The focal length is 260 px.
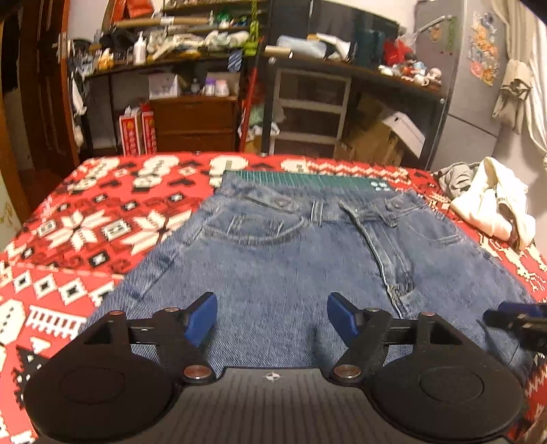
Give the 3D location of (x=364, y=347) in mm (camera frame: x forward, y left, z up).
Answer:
(72, -29, -35)

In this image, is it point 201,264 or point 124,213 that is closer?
point 201,264

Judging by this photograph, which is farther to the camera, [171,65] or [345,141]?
[345,141]

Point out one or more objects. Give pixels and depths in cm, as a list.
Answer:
- woven red patterned cloth [85,232]: 25.7 cm

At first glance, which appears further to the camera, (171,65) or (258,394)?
(171,65)

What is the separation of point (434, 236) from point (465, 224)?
13.5 cm

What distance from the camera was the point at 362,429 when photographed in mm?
39

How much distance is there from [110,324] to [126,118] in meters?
1.648

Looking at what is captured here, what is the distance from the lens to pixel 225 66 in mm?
1159

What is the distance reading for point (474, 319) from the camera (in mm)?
193

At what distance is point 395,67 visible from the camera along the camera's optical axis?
1063mm

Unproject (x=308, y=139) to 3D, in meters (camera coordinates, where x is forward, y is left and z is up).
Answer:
(1.513, -0.219, 0.622)

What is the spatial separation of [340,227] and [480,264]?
8.42 inches

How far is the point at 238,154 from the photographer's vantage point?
476 millimetres

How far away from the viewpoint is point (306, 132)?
149.4 centimetres

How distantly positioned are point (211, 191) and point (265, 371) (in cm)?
32.3

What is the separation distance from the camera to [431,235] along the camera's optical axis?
297mm

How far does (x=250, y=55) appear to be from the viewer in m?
1.013
